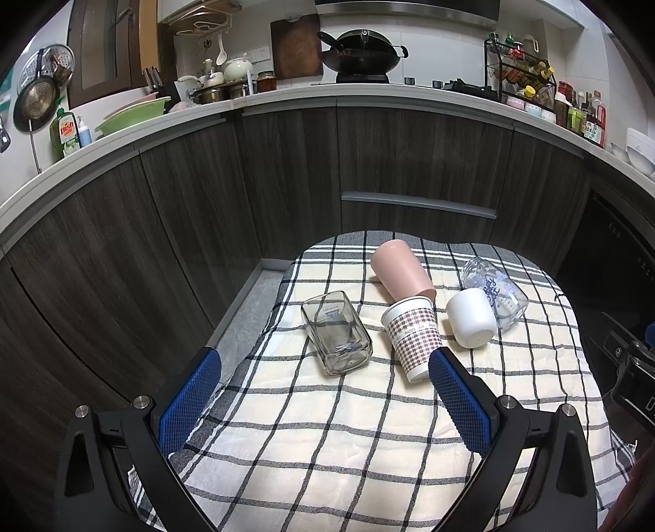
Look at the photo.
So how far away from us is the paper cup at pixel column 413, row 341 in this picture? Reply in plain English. Measured from the camera, the paper cup at pixel column 413, row 341 is 27.6 centimetres away.
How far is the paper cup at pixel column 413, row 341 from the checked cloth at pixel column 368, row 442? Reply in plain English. The real-world distance between the paper cup at pixel column 413, row 341 and the checked cloth at pixel column 368, row 442 is approximately 12.9 centimetres.
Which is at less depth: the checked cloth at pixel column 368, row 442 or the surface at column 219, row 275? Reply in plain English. Of the checked cloth at pixel column 368, row 442 and the surface at column 219, row 275, the one in front from the camera's view is the checked cloth at pixel column 368, row 442.
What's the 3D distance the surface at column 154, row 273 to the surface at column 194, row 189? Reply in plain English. The actual distance between the surface at column 154, row 273 and the surface at column 194, row 189 is close to 28.4 centimetres.
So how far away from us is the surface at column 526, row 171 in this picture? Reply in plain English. The z-distance from the camera to the surface at column 526, row 171 is 61.1 centimetres.
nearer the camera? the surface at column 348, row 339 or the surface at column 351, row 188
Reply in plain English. Comparing how far the surface at column 348, row 339 and the surface at column 351, row 188 are from the camera, the nearer is the surface at column 348, row 339.
